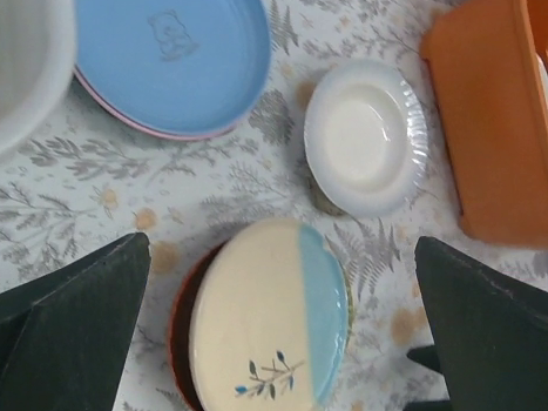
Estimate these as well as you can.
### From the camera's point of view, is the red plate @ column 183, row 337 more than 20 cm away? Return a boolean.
True

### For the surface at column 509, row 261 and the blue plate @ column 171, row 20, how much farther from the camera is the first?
By about 31.1 cm.

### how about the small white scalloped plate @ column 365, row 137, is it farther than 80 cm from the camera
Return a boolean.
False

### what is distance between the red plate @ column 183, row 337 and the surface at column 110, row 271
It's about 27.6 cm.

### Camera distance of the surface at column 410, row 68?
Looks like 63.3 cm.

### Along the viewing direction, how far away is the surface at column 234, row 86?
That's 44.9 cm.

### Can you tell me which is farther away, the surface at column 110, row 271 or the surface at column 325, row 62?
The surface at column 325, row 62, by depth.

